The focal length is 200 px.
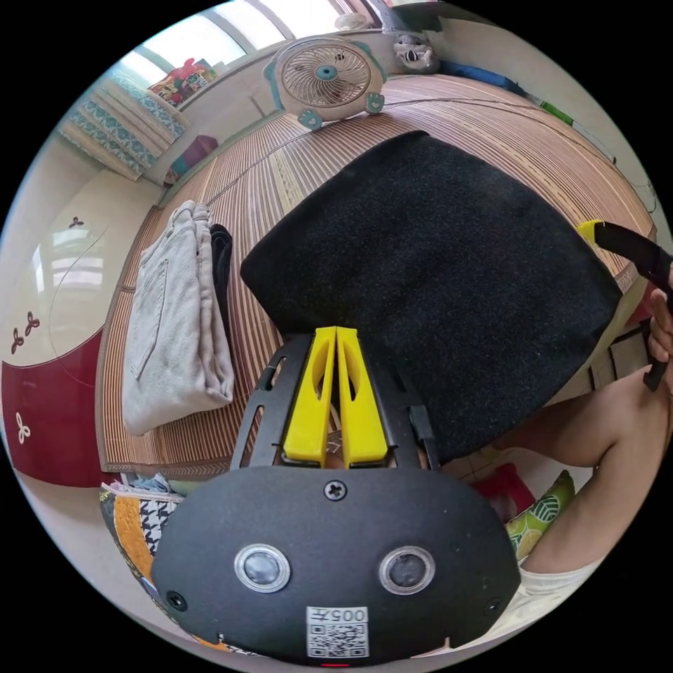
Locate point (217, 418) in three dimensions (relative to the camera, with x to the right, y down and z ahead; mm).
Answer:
(-194, 120, 266)

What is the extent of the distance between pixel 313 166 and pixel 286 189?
7.8cm

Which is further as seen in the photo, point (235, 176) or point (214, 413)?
point (235, 176)

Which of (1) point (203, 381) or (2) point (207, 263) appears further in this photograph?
(2) point (207, 263)

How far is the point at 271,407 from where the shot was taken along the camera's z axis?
0.075 meters

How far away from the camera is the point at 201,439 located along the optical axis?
0.885 feet

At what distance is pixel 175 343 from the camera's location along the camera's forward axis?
0.547 feet

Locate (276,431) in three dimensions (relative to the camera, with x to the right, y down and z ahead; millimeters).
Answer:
(-24, 33, 67)

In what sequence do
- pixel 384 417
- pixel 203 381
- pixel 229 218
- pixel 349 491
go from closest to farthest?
pixel 349 491 < pixel 384 417 < pixel 203 381 < pixel 229 218

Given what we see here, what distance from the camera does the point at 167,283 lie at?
18.9 centimetres

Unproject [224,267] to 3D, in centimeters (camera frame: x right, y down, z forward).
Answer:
(-20.0, -12.9, 29.6)

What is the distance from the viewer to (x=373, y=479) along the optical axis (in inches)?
1.93

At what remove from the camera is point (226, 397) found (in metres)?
0.185

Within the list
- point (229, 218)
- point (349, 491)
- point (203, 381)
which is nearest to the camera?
point (349, 491)

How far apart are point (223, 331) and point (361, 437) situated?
0.738ft

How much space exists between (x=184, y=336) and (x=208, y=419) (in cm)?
18.1

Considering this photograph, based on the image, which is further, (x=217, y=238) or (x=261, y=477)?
(x=217, y=238)

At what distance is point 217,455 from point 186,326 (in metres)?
0.220

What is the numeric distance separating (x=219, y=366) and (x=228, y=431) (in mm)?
125

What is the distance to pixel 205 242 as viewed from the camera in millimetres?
228

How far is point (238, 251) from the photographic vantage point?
0.308 meters

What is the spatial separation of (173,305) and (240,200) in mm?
352

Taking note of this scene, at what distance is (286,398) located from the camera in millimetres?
79
